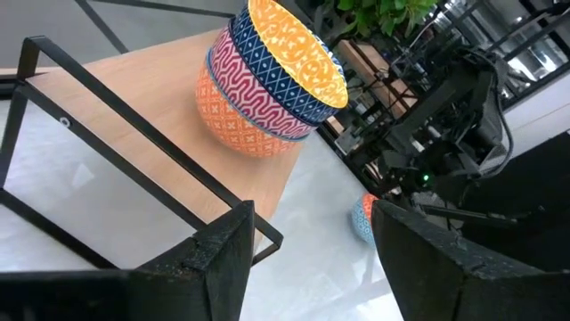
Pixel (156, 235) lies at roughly 32.2 cm from the camera.
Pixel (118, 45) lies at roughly 153.3 cm from the camera.
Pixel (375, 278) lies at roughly 59.8 cm from the camera.
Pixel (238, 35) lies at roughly 21.1 cm from the camera.
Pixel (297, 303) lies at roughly 42.0 cm from the camera.
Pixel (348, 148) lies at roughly 87.0 cm from the camera.
